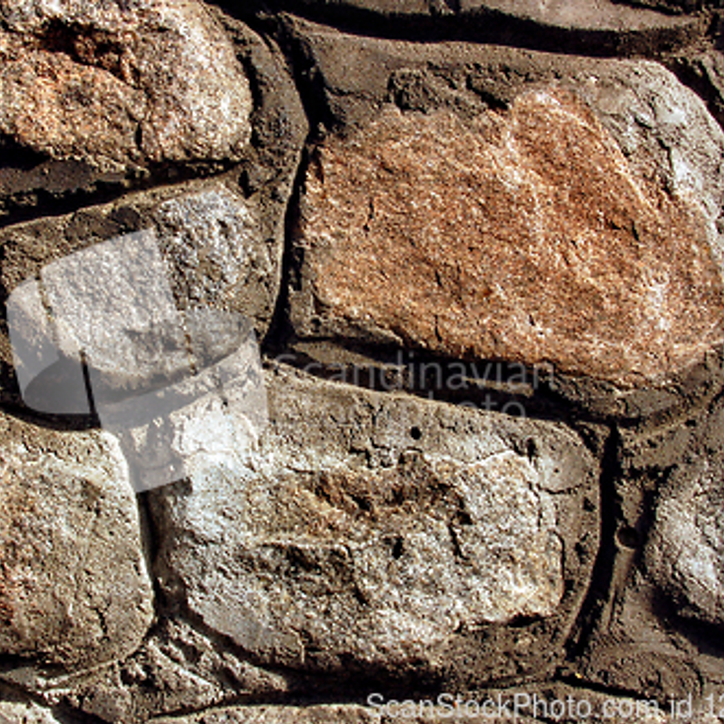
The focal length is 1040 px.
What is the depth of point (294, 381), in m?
0.710
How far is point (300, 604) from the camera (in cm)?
69.8
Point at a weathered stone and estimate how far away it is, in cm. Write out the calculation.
Pixel: (386, 534)
Opposite edges: (158, 526), (596, 534)
Span in the image = sqrt((596 - 158)^2 + (534 - 526)^2) = 438 px
Real span ≈ 29.7 cm
Depth = focal length * real span / span in the image = 1040 * 29.7 / 438 = 70.5 cm
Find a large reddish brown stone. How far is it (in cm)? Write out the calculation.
Pixel: (504, 243)
Opposite edges: (302, 204), (722, 287)
Span in the image = sqrt((722 - 302)^2 + (287 - 204)^2) = 428 px
Real span ≈ 29.3 cm
Depth = focal length * real span / span in the image = 1040 * 29.3 / 428 = 71.2 cm
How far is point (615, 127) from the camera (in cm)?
73.4
